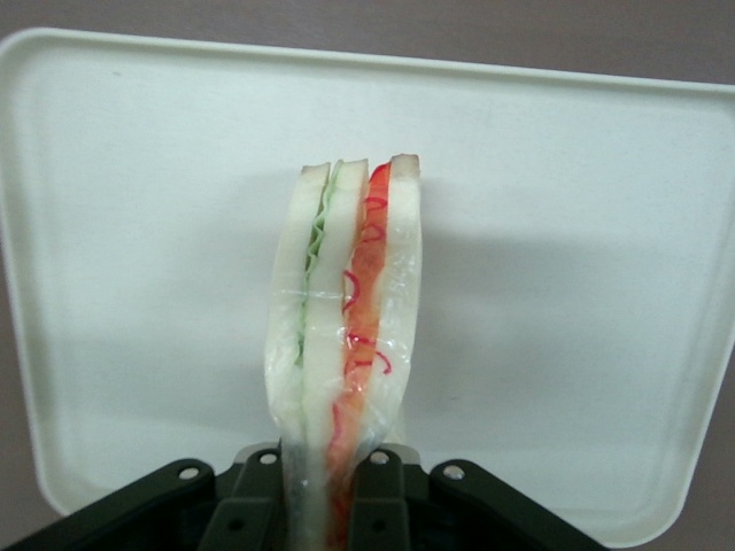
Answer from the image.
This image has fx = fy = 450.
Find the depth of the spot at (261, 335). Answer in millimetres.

243 mm

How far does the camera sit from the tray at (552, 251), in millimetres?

233 mm

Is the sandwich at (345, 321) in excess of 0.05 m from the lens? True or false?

True

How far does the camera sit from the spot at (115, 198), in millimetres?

222 mm

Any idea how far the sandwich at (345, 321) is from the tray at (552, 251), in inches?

5.9 in

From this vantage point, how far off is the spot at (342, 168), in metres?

0.165 m

